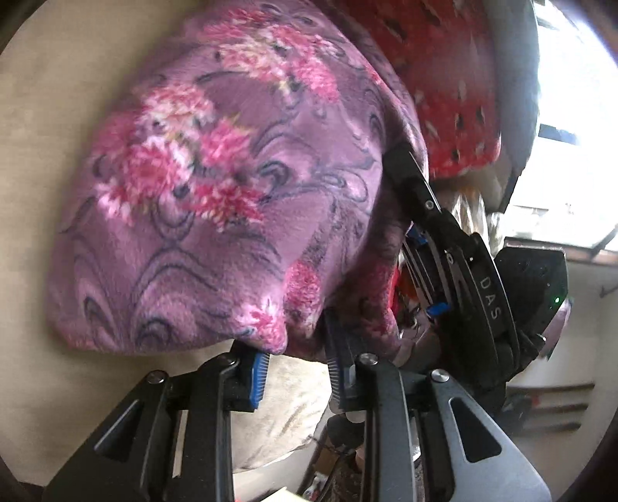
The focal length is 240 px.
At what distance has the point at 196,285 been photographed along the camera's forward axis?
0.07 metres

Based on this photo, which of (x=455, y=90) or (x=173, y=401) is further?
(x=455, y=90)

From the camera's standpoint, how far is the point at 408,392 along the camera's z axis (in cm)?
6.3

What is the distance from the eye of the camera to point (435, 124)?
1.077ft

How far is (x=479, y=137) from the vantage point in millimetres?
307

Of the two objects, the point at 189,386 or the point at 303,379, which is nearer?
the point at 189,386

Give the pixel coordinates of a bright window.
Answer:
[572, 116]

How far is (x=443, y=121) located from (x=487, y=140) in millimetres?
102

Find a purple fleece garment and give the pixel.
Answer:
[216,201]

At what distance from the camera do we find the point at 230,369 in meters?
0.07

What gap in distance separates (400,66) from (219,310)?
0.38 meters

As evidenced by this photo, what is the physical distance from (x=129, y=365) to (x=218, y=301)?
99 millimetres

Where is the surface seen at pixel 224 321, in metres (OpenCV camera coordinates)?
(-0.026, 0.022, 0.072)

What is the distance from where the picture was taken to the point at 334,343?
0.295 ft

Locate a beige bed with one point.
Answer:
[46, 116]

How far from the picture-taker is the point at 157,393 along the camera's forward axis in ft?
0.17

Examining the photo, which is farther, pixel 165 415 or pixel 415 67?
pixel 415 67

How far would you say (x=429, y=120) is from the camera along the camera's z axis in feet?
1.06

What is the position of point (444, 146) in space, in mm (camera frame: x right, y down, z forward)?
(274, -210, 369)

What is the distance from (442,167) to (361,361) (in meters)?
0.51
